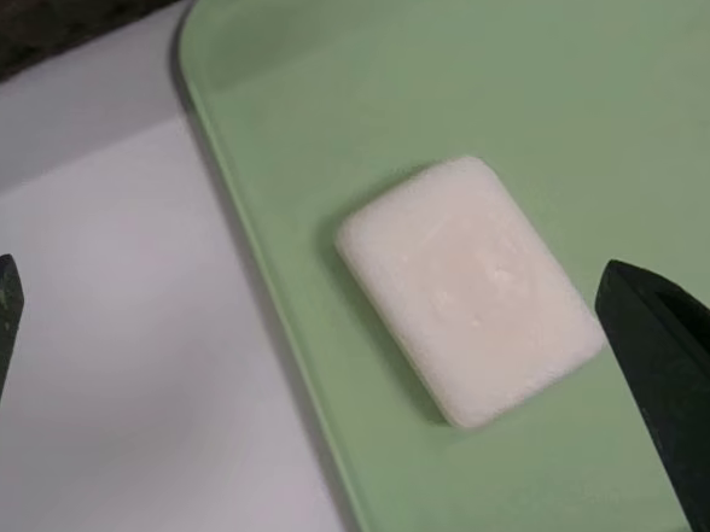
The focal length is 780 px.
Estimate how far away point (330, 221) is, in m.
0.306
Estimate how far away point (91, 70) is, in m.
0.335
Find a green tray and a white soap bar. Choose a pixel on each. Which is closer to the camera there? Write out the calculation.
Green tray: at (632, 31), depth ≈ 30.0 cm
White soap bar: at (465, 281), depth ≈ 26.6 cm
Comparison: 26.6 < 30.0
Closer to the camera: white soap bar
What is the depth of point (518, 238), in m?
0.266
